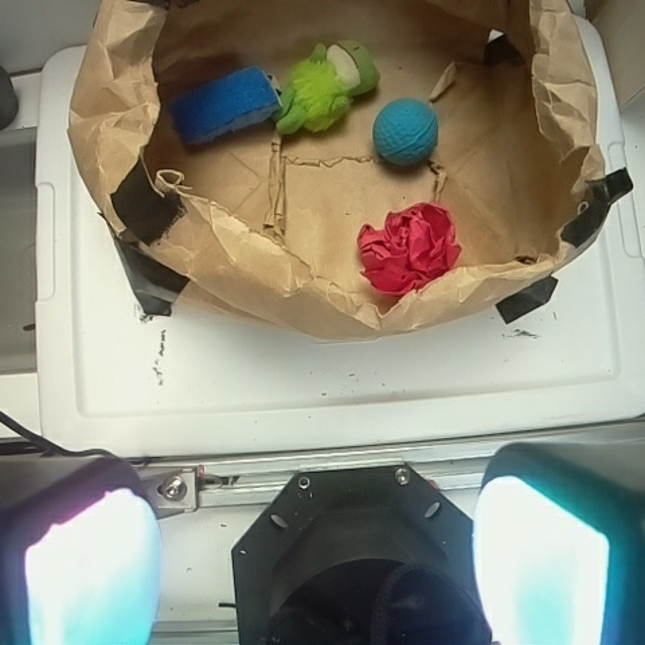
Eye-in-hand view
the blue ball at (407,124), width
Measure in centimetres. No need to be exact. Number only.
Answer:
4
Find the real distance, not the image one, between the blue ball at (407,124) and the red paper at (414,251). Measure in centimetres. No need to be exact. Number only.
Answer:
8
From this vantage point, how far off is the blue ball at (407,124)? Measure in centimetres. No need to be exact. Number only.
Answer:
26
